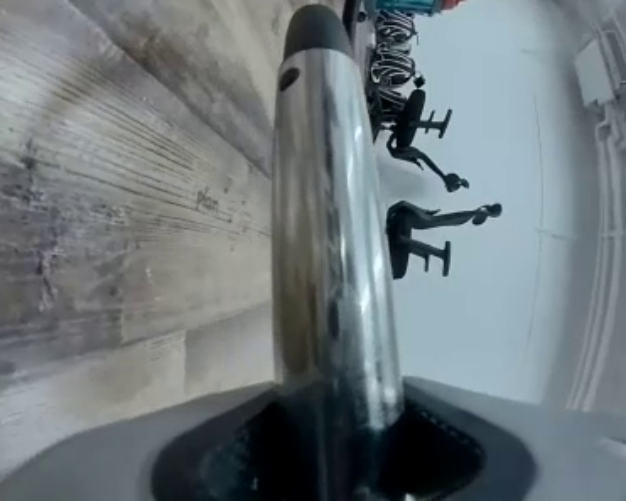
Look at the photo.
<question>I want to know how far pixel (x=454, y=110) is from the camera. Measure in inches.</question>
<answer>Approx. 91.2 in.</answer>
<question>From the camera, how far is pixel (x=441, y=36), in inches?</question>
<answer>Approx. 92.2 in.</answer>
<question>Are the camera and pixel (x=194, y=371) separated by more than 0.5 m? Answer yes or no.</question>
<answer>No.</answer>
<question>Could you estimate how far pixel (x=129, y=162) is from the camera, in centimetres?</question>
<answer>Approx. 14.6 cm.</answer>
